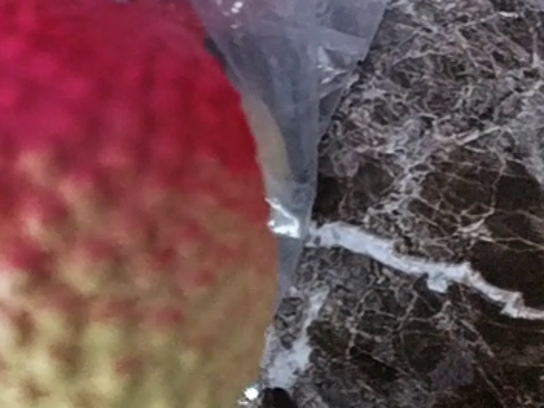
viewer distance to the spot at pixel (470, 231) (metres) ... 0.108
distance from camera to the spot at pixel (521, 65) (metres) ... 0.106
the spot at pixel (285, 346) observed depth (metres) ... 0.119
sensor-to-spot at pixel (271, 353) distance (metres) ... 0.120
